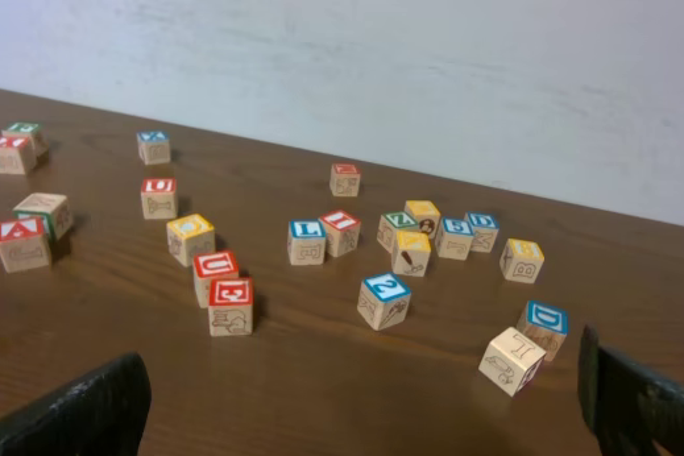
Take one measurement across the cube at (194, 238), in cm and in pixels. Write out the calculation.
Physical span ≈ 4.0 cm
Edges: (169, 246), (213, 233)
Apparent span = √((213 − 169)² + (246 − 233)²) = 46 px
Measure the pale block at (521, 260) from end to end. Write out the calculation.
Physical span ≈ 3.9 cm
Edges: (518, 280), (525, 241)
Apparent span = √((525 − 518)² + (280 − 241)²) = 40 px
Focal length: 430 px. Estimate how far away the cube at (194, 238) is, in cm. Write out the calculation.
Distance from the camera = focal length × physical span / apparent span = 430 × 4.0 / 46 = 37.4 cm
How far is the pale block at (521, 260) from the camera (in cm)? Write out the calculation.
Distance from the camera = focal length × physical span / apparent span = 430 × 3.9 / 40 = 41.9 cm
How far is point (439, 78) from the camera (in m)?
0.55
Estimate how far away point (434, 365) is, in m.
0.32
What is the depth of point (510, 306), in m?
0.39
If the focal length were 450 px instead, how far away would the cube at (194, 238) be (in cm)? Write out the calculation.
Distance from the camera = focal length × physical span / apparent span = 450 × 4.0 / 46 = 39.1 cm
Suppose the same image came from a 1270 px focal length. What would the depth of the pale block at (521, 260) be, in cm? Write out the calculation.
Distance from the camera = focal length × physical span / apparent span = 1270 × 3.9 / 40 = 123.8 cm
